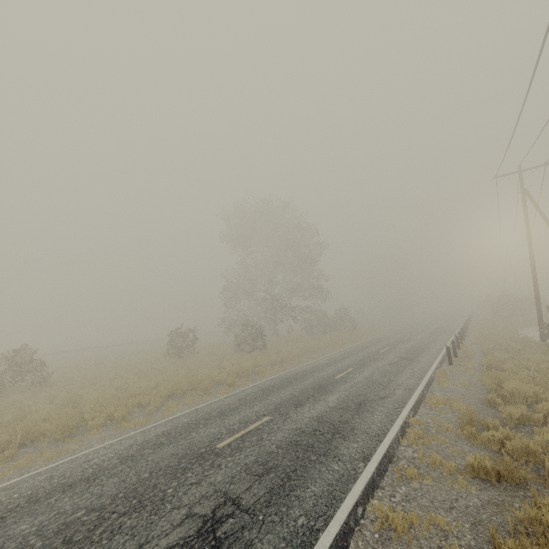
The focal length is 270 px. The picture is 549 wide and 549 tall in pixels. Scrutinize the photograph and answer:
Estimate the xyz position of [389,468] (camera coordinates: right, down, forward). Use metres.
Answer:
(2.54, 4.27, 6.03)

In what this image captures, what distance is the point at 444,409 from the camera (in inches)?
357

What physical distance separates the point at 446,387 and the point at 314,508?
9123 mm

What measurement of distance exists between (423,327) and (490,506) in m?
32.5

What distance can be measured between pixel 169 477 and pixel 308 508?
123 inches

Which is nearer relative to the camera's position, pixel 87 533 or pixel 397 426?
pixel 87 533

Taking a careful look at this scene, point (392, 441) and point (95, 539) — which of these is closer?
point (95, 539)

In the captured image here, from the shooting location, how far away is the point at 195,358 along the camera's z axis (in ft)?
78.5

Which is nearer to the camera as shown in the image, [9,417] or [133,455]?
[133,455]

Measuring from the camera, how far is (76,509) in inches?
205

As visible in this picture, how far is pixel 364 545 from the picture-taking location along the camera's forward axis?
4195 millimetres

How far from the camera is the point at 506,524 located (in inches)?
172

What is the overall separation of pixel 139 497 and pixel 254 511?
2387 millimetres

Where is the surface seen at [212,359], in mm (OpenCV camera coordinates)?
(-5126, 7035, 22625)

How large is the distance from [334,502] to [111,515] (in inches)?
159

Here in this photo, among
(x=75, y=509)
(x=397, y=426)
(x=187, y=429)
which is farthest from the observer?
(x=187, y=429)

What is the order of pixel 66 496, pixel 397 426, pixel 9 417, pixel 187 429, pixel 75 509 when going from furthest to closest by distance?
pixel 9 417
pixel 187 429
pixel 397 426
pixel 66 496
pixel 75 509

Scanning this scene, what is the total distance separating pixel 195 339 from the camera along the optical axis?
86.1ft

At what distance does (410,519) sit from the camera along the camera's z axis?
180 inches

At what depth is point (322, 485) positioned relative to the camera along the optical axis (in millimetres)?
5430

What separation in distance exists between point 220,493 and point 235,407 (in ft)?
16.4

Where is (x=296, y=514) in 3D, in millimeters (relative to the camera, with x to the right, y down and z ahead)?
(375, 4111, 4707)

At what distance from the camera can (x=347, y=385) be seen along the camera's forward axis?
11.8 meters
